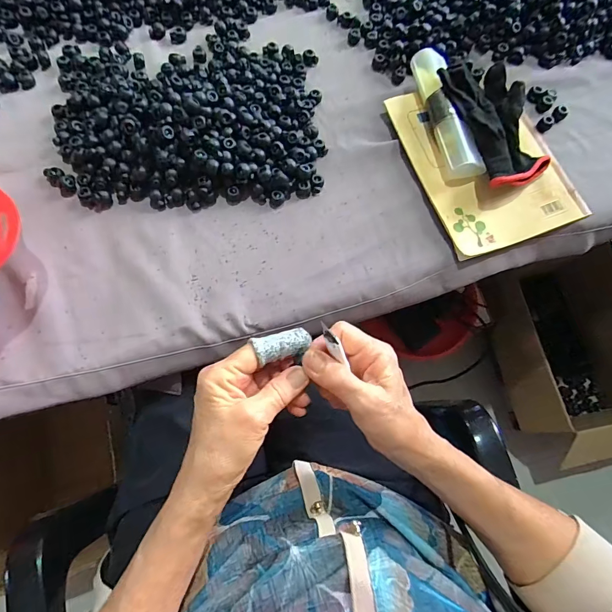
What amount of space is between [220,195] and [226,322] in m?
0.139

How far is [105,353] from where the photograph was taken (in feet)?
1.129

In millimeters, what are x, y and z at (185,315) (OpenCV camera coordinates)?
(-113, 9, 357)

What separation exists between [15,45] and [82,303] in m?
0.338

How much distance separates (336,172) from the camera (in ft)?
1.372

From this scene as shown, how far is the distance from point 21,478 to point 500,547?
77.5 centimetres

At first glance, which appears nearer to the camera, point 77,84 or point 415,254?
point 415,254

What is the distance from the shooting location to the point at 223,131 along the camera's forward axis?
39.0cm

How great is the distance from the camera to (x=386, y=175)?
422 millimetres

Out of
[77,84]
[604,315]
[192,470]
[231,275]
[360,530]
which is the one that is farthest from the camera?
[604,315]

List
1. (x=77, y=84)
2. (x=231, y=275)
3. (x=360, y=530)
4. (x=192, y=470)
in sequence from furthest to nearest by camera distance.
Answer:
(x=77, y=84) → (x=231, y=275) → (x=360, y=530) → (x=192, y=470)

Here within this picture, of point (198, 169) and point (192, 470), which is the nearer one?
point (192, 470)

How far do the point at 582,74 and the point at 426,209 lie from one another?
0.273 metres

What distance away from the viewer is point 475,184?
0.407m

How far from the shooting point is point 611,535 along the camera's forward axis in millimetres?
1472

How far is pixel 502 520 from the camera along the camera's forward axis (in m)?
0.288

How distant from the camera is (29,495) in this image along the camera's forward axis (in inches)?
27.11

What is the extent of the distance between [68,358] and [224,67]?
1.152ft

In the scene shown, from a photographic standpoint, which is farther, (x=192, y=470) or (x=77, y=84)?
(x=77, y=84)

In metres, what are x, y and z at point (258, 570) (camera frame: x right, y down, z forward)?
(-0.033, 0.187, 0.269)

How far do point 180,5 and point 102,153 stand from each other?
23.7cm

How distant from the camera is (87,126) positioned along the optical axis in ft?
1.303

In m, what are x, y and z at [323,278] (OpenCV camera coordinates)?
(0.017, -0.027, 0.379)
